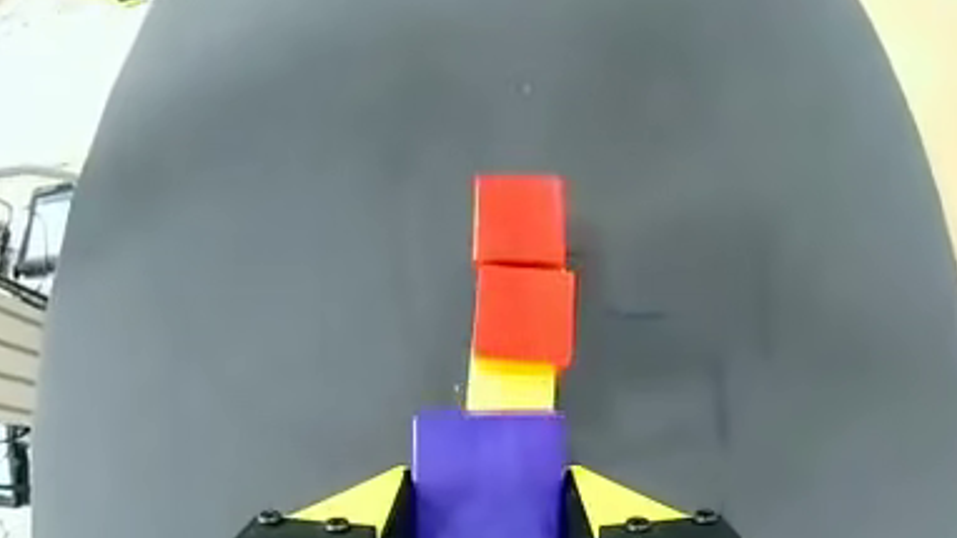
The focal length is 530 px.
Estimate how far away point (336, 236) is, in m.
0.300
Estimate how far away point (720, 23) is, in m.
0.344
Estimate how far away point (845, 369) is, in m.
0.267
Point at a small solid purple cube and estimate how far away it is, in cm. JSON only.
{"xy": [487, 469], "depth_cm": 9.8}
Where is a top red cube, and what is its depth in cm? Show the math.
Location: (517, 206)
Endpoints: (474, 221), (564, 221)
Apparent size = 564 - 474 = 90 px
Actual size ≈ 2.9 cm
Depth = focal length * actual size / apparent size = 530 * 2.9 / 90 = 17.1 cm
